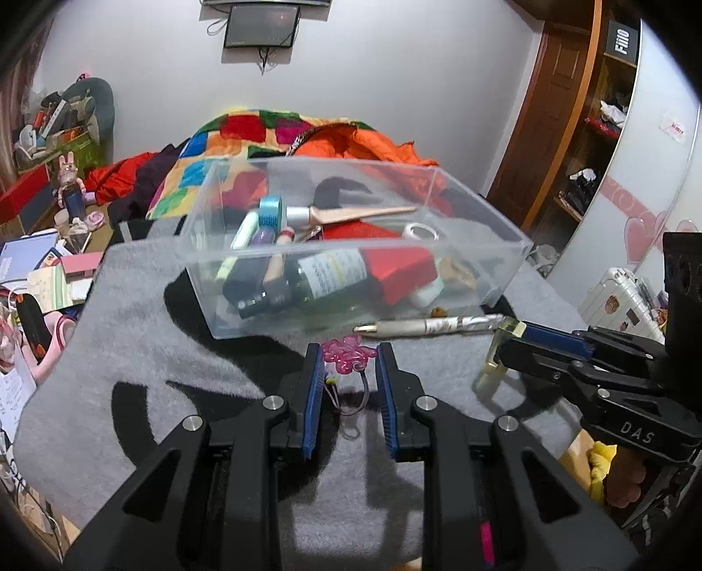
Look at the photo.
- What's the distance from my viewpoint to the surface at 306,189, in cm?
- ~26.8 cm.
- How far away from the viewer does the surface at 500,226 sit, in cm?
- ~21.9 cm.
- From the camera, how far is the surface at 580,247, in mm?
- ~940 mm.
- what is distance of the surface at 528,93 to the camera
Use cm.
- ~147.4 cm.
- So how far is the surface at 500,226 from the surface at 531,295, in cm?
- ~10.9 cm.
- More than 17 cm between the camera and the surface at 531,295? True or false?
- True.
